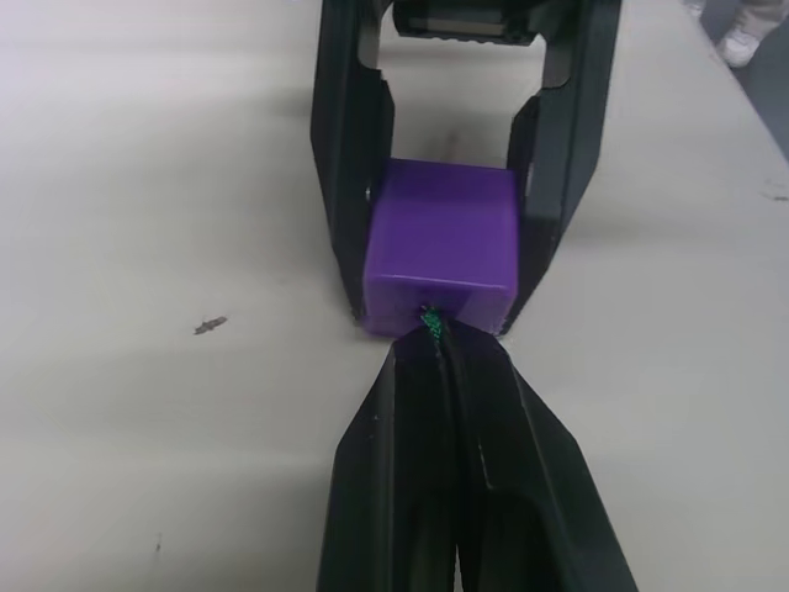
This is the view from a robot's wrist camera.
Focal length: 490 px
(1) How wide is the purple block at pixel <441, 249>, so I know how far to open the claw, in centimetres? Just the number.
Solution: 2.8
